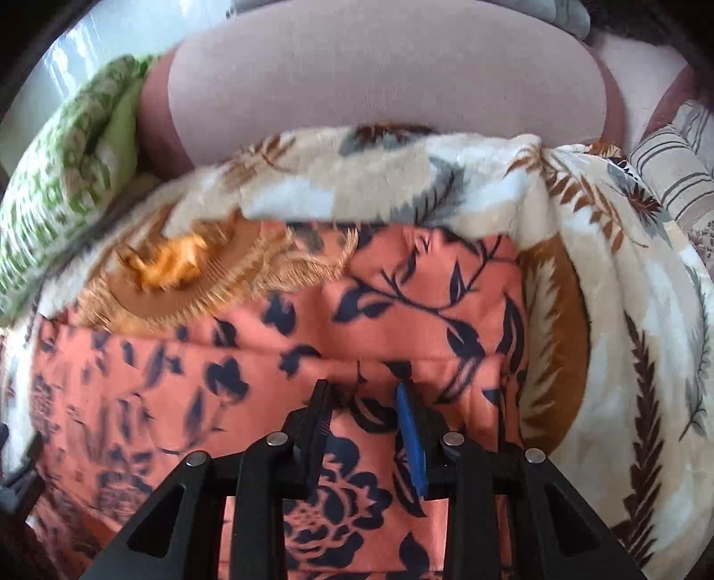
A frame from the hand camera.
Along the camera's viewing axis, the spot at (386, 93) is 9.5 in out.
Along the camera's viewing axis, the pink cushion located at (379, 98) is 9.7 in out.
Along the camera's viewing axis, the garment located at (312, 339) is 4.9 in out.
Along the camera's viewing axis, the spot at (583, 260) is 5.9 in out.
